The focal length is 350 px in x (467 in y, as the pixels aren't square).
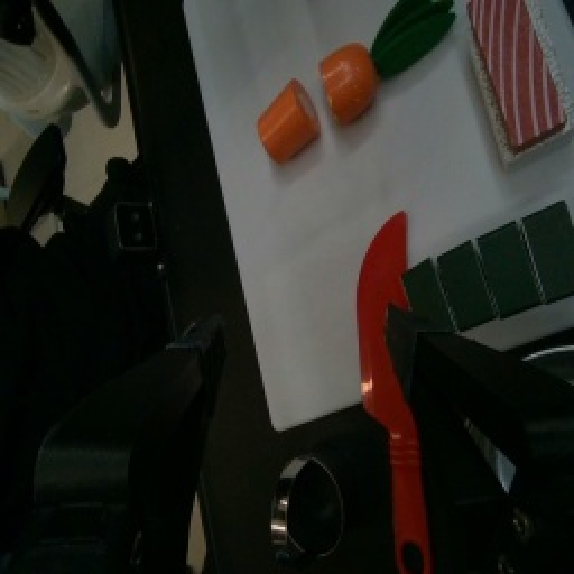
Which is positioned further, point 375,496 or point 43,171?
point 43,171

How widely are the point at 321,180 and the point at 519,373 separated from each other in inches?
8.87

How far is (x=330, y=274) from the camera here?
11.28 inches

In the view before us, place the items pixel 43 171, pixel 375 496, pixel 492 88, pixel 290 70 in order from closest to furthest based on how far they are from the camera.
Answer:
pixel 492 88 < pixel 375 496 < pixel 290 70 < pixel 43 171

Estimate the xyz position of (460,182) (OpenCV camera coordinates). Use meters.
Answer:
(0.117, -0.053, 0.239)

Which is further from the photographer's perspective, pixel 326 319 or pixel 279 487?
pixel 326 319

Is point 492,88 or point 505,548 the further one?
point 492,88

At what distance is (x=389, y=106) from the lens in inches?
10.54

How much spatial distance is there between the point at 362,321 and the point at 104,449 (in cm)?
21.7

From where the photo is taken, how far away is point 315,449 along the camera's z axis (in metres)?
0.274

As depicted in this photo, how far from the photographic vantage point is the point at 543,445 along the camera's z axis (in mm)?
71

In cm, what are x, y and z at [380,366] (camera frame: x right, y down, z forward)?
(6.7, 4.5, 25.8)

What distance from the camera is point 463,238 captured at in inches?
9.33

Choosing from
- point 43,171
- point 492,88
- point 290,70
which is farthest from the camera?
point 43,171

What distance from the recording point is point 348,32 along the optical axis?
0.938 ft

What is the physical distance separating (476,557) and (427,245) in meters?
0.178

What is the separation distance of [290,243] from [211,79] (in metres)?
0.167

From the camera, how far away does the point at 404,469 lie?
0.247m

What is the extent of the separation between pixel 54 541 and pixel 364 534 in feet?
0.803

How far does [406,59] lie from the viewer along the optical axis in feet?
0.820

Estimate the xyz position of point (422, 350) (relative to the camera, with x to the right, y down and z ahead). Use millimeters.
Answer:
(43, 16, 114)

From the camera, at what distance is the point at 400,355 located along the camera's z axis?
0.132 metres

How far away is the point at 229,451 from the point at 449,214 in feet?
0.806
